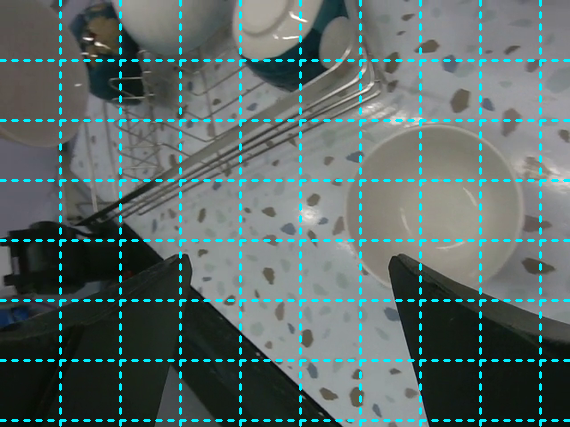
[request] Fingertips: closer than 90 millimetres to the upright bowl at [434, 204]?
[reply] no
